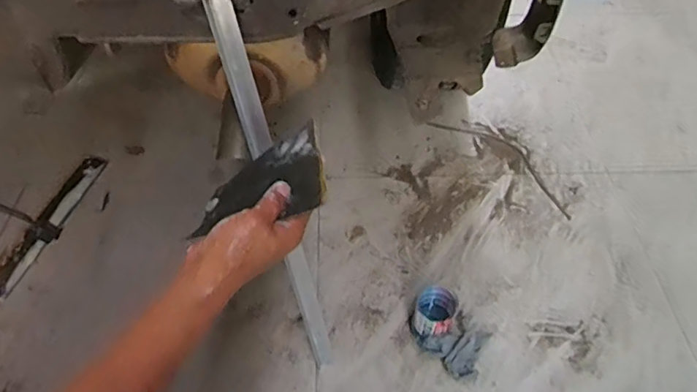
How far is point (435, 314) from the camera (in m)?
0.77
